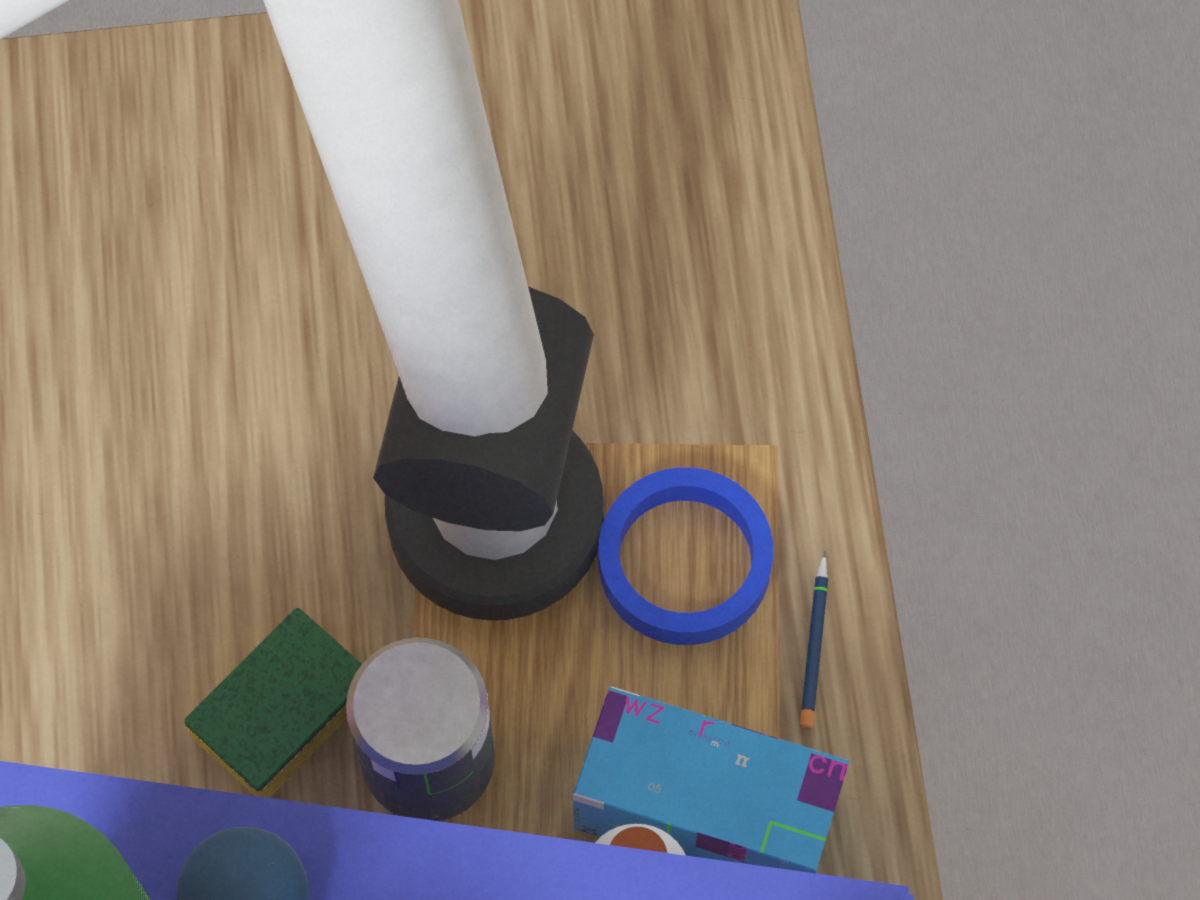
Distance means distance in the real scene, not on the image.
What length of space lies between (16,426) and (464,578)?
287 mm

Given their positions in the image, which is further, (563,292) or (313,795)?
(563,292)

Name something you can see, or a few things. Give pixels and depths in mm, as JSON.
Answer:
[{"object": "box", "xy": [707, 785], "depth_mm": 1516}, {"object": "sponge", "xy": [276, 705], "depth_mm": 1579}]

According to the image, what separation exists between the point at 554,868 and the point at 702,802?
0.831 feet

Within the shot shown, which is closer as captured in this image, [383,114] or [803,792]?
[383,114]

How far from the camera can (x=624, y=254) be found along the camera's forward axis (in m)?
1.714

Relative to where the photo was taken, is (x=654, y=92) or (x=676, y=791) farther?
(x=654, y=92)

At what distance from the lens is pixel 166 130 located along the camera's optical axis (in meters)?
1.745

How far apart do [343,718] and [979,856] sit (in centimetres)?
89.9

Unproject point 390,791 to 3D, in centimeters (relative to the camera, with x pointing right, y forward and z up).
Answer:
(-11.2, 153.4, -18.2)

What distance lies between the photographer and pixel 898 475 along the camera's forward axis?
247.7 cm

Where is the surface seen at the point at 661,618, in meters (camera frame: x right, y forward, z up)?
(0.034, 1.604, -0.094)

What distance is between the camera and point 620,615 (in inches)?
64.05

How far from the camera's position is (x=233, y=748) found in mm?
1570

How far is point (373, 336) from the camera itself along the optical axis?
169.5 centimetres

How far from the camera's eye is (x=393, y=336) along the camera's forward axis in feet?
4.435

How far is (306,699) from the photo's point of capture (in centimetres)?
158.1

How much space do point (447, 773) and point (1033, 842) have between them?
97.5cm
